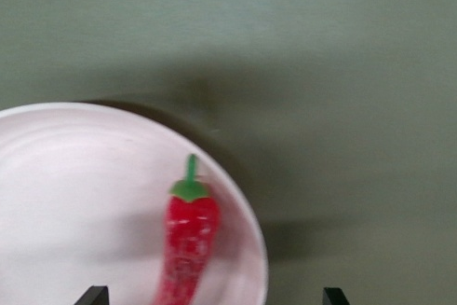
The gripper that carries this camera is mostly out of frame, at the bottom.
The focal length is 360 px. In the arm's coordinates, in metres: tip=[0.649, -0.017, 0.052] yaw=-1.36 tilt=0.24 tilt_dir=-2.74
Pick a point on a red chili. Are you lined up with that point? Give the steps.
Red chili: at (193, 213)
Going straight down, the gripper lands at: (218, 237)
Error right in the image ≈ -0.012 m
Error up in the image ≈ 0.025 m
Image right, in the arm's axes = (cos(yaw), sin(yaw)) = (cos(-1.36), sin(-1.36)) = (0.209, -0.978)
Image up, in the arm's axes = (-sin(yaw), cos(yaw)) = (0.978, 0.209)
Move = error right × image right + error up × image up = -0.012 × (0.209, -0.978) + 0.025 × (0.978, 0.209) = (0.022, 0.017) m
Target = tip + move = (0.649, -0.017) + (0.022, 0.017) = (0.671, 0.000) m
Length of the move = √(0.022² + 0.017²) = 0.028 m
Lined up (within 0.02 m)? 0.028 ≥ 0.02, so no
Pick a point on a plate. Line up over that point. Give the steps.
Plate: at (54, 196)
Going straight down, the gripper lands at: (218, 237)
Error right in the image ≈ -0.091 m
Error up in the image ≈ 0.029 m
Image right, in the arm's axes = (cos(yaw), sin(yaw)) = (cos(-1.36), sin(-1.36)) = (0.209, -0.978)
Image up, in the arm's axes = (-sin(yaw), cos(yaw)) = (0.978, 0.209)
Move = error right × image right + error up × image up = -0.091 × (0.209, -0.978) + 0.029 × (0.978, 0.209) = (0.009, 0.095) m
Target = tip + move = (0.649, -0.017) + (0.009, 0.095) = (0.658, 0.078) m
Length of the move = √(0.009² + 0.095²) = 0.095 m
Already lined up (within 0.02 m)? 0.095 ≥ 0.02, so no
